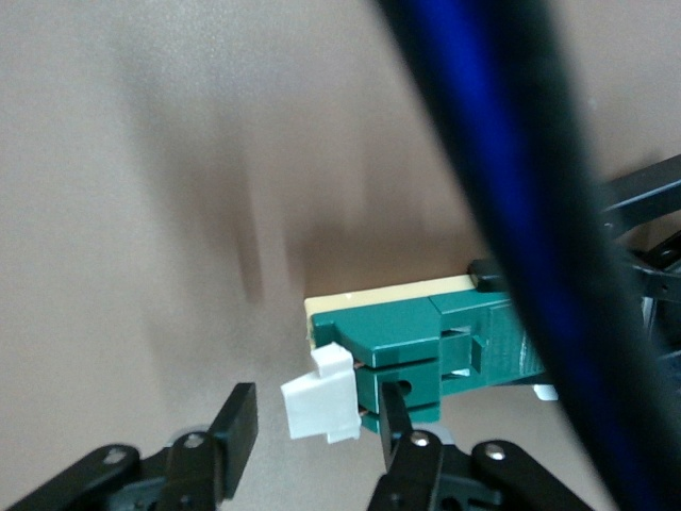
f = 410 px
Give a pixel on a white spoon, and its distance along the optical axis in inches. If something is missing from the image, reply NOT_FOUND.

NOT_FOUND

I'm wondering how far the point at x=186, y=437 is from the point at x=251, y=247. Use a full sentence.

Between the point at x=251, y=247 and the point at x=186, y=437, the distance is 3.2 in.

What's the z-distance of the small white block from the camera? Use a full sentence. If something is missing from the image, reply NOT_FOUND.

The small white block sits 5.8 in from the camera.

What distance separates the point at x=0, y=287 from the camera? Use a full sentence.

The depth of the point at x=0, y=287 is 6.4 in.

